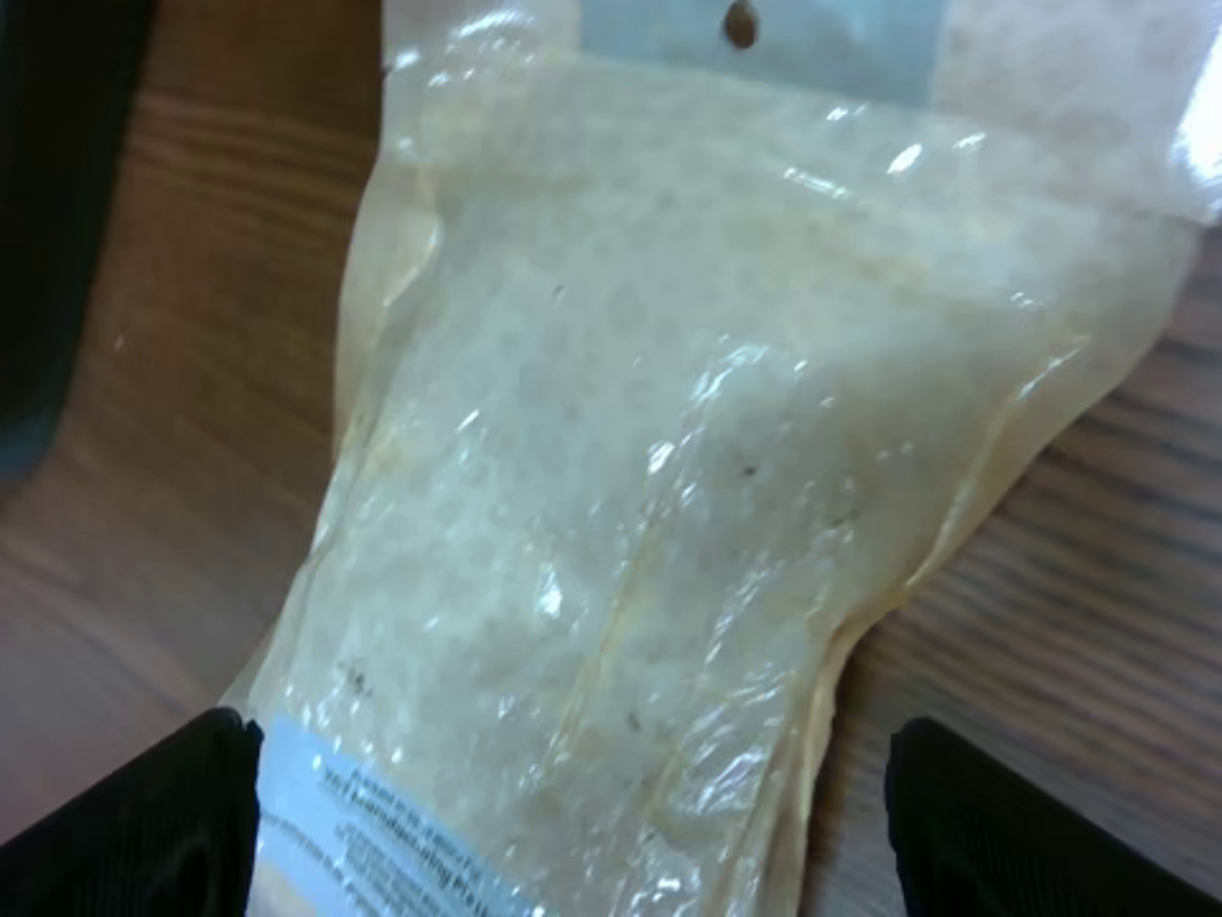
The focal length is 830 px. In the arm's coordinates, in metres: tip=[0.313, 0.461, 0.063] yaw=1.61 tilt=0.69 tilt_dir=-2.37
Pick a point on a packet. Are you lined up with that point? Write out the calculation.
Packet: at (762, 278)
Where the gripper would land, going straight down: (721, 689)
Error right in the image ~ 0.007 m
Error up in the image ~ 0.065 m
Image right, in the arm's axes = (cos(yaw), sin(yaw)) = (cos(1.61), sin(1.61)) = (-0.039, 0.999)
Image up, in the arm's axes = (-sin(yaw), cos(yaw)) = (-0.999, -0.039)
Move = error right * image right + error up * image up = 0.007 * (-0.039, 0.999) + 0.065 * (-0.999, -0.039) = (-0.065, 0.004) m
Goal = tip + move = (0.313, 0.461) + (-0.065, 0.004) = (0.248, 0.465) m
Length of the move = sqrt((-0.065)**2 + 0.004**2) = 0.065 m
Lined up (within 0.02 m)? 0.065 >= 0.02, so no
